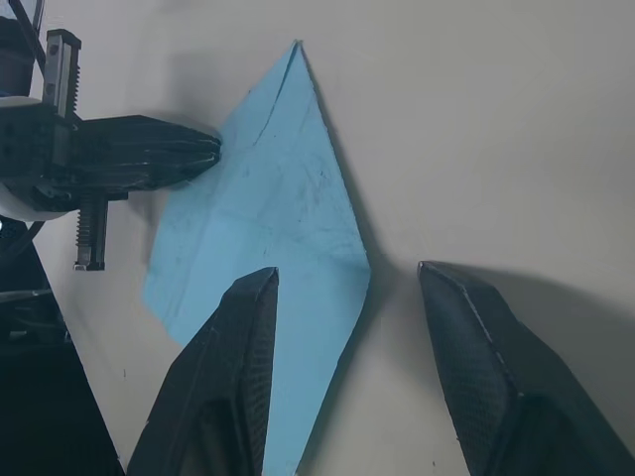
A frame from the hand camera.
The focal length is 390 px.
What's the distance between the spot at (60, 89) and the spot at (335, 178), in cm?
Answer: 15.1 centimeters
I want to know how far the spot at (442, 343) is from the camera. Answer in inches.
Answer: 3.3 inches
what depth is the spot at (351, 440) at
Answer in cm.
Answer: 11.2 centimeters
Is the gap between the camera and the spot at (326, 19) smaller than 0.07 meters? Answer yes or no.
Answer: no
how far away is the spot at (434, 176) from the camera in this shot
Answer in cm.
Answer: 10.3 centimeters
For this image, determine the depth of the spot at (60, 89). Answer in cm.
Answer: 18.4 centimeters
